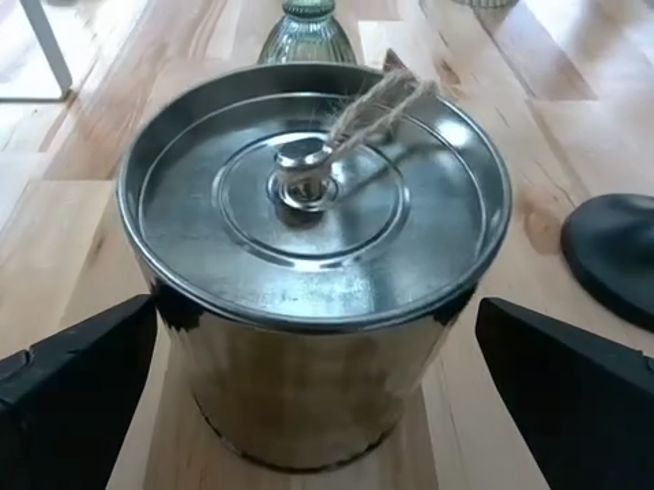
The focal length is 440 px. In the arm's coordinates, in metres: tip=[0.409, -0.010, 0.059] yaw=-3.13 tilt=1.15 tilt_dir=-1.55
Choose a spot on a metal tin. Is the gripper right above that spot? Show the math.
Metal tin: pixel (311, 297)
Where the gripper would land: (320, 325)
Offset right in the picture ≈ -0.004 m
Offset up in the picture ≈ -0.017 m, after correcting for the viewing angle (in raw pixels, the point is above the landing spot)
Picture right, in the arm's axes = (cos(yaw), sin(yaw)) = (cos(-3.13), sin(-3.13)) = (-1.000, -0.012)
Picture up, in the arm's axes = (-sin(yaw), cos(yaw)) = (0.012, -1.000)
Move = offset right * picture right + offset up * picture up = -0.004 * (-1.000, -0.012) + (-0.017) * (0.012, -1.000) = (0.004, 0.017) m
New position = tip + move = (0.409, -0.010) + (0.004, 0.017) = (0.413, 0.007) m
Length of the move = sqrt(0.004^2 + 0.017^2) = 0.017 m
Lined up (within 0.02 m)? 0.017 < 0.02, so yes
